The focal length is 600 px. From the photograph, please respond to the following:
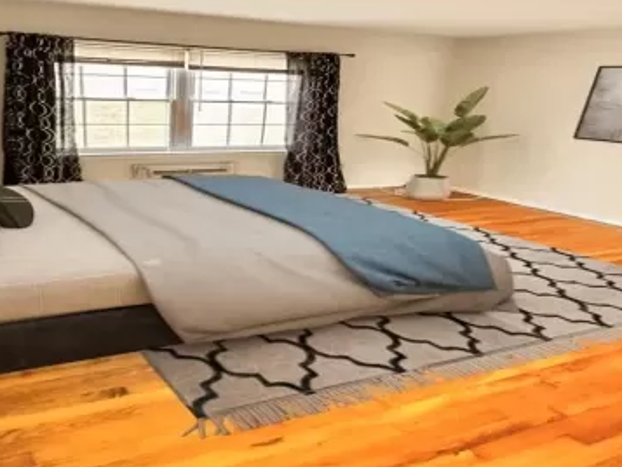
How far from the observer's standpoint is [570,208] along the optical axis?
19.6 feet

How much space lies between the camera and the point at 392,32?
6285mm

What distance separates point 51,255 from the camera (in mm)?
2515

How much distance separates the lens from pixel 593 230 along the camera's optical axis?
525cm

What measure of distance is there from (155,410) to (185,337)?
390 mm

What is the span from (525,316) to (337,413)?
138cm

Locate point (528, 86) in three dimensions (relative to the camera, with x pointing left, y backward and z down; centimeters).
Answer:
(-233, -624, -158)

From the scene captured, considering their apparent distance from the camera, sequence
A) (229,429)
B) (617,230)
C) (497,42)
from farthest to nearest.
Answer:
(497,42)
(617,230)
(229,429)

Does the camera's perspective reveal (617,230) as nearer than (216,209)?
No

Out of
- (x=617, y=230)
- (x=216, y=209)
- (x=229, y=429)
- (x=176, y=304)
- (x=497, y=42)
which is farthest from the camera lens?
(x=497, y=42)

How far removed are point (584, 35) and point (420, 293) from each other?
4117 mm

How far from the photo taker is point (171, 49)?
5420 millimetres

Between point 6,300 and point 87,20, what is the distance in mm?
3594

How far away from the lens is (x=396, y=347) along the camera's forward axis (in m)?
2.68

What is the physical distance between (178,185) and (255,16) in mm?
2010

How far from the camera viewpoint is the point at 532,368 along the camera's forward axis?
255 centimetres

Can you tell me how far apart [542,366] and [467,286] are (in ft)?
1.74

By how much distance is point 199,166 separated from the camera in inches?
228

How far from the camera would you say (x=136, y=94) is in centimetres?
549

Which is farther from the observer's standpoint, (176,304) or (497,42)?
(497,42)

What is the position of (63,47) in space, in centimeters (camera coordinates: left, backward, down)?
(205, -495, -155)

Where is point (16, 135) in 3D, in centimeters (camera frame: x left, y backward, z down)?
(238, -491, -81)

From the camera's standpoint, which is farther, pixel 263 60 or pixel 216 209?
pixel 263 60
